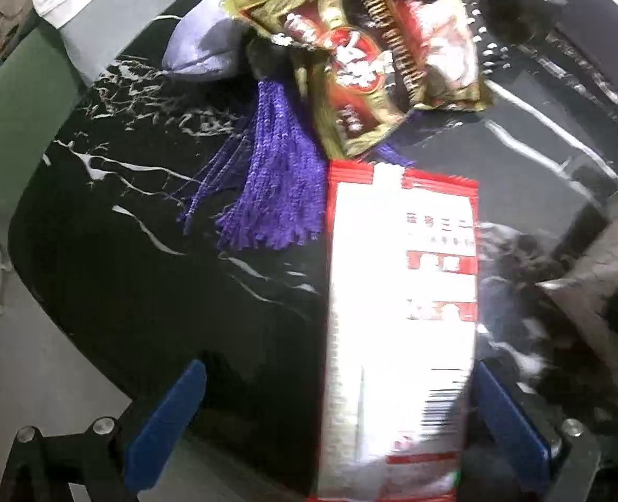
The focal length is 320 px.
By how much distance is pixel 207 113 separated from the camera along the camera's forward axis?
13.9cm

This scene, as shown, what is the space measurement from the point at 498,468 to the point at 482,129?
149mm

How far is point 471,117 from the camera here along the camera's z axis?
0.419 feet

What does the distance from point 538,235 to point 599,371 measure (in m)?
0.073

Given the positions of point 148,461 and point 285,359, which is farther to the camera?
point 285,359

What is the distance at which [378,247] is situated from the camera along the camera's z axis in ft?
0.318

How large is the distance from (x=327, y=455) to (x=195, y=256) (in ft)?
0.287

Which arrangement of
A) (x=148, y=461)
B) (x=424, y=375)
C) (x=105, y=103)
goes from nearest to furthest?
(x=148, y=461) < (x=424, y=375) < (x=105, y=103)

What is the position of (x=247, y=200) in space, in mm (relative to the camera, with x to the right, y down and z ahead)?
(-24, -20, 126)

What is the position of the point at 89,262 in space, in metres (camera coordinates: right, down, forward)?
(-0.104, 0.004, 0.129)

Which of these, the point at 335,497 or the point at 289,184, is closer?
the point at 335,497

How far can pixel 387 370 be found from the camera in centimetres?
9.0

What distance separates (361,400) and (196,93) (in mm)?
151

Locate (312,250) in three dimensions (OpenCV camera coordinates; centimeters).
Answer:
(0.1, 0.0, 12.1)

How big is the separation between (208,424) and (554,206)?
17.4 cm

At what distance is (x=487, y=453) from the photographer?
98mm

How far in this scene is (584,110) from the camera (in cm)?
12.5

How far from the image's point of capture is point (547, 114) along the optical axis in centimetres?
12.6

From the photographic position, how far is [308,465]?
105 mm

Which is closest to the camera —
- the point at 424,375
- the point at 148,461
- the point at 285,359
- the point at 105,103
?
the point at 148,461

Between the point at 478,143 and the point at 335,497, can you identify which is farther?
the point at 478,143

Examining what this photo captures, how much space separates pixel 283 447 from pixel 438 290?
80 millimetres

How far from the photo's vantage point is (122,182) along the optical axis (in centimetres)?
13.6
